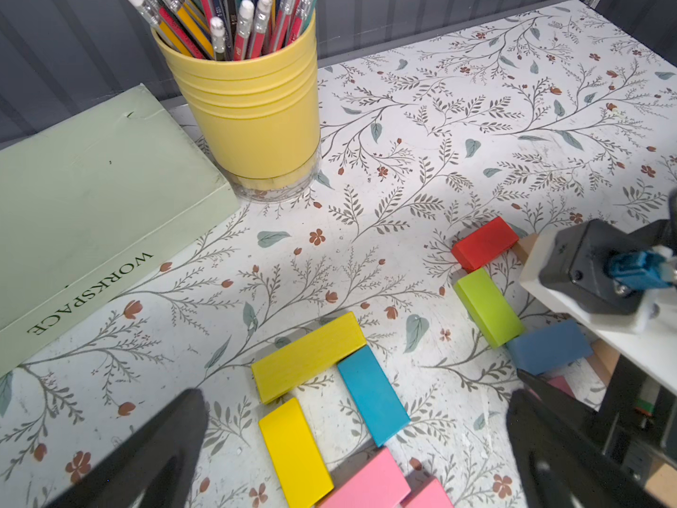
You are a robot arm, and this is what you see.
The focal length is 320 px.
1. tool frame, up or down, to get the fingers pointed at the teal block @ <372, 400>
It's down in the gripper's frame.
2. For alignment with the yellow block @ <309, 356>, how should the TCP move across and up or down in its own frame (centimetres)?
Shift 3.6 cm left and 11.4 cm down.
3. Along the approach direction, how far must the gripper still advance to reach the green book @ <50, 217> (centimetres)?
Estimated 18.5 cm.
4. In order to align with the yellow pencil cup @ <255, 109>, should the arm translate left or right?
Left, no doubt.
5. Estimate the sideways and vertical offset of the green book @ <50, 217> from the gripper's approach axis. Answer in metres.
It's 0.264 m left and 0.031 m down.
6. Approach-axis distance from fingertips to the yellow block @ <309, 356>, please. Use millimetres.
The yellow block @ <309, 356>: 118 mm.
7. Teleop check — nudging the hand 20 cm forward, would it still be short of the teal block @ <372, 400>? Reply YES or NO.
NO
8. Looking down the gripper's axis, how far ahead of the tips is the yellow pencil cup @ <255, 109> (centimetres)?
18.0 cm in the pointing direction.
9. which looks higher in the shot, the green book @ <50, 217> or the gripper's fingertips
In the shot, the green book @ <50, 217> appears higher than the gripper's fingertips.
